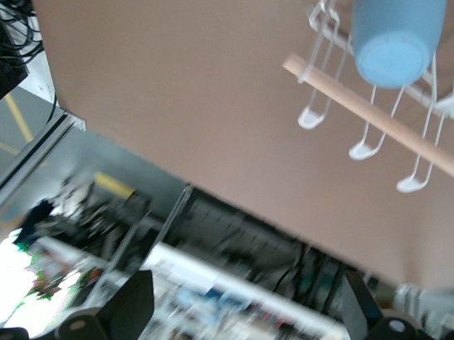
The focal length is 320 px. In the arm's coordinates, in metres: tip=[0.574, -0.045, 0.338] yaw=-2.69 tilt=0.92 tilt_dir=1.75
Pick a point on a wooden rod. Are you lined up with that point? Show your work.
Wooden rod: at (318, 79)
Going straight down, the gripper lands at: (323, 83)
Gap right in the image: about -0.004 m
Gap up in the image: about 0.003 m
Image right, in the arm's axes = (cos(yaw), sin(yaw)) = (cos(-2.69), sin(-2.69)) = (-0.900, -0.436)
Image up, in the arm's axes = (-sin(yaw), cos(yaw)) = (0.436, -0.900)
Move = gap right * image right + gap up * image up = -0.004 * (-0.900, -0.436) + 0.003 * (0.436, -0.900) = (0.005, -0.001) m
New position = tip + move = (0.574, -0.045) + (0.005, -0.001) = (0.579, -0.046) m
Length of the move = sqrt(0.005^2 + (-0.001)^2) = 0.005 m
Lined up (within 0.02 m)? 0.005 < 0.02, so yes
